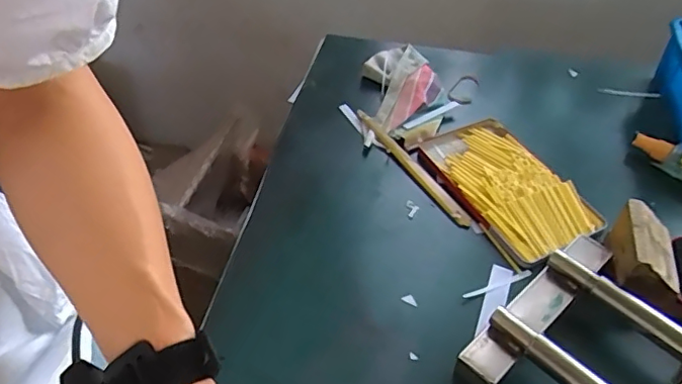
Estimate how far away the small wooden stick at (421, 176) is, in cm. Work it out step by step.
Edges: (358, 111), (469, 227)
True span ~ 18.9 cm
Apparent span = sqrt((469 - 358)**2 + (227 - 111)**2) = 161 px
Focal length ~ 560 px
Distance = focal length * true span / apparent span = 560 * 18.9 / 161 = 65.7 cm
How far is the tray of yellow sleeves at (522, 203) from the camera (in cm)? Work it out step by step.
Edges: (458, 128), (563, 247)
True span ~ 18.1 cm
Apparent span = sqrt((563 - 458)**2 + (247 - 128)**2) = 159 px
Distance = focal length * true span / apparent span = 560 * 18.1 / 159 = 63.7 cm
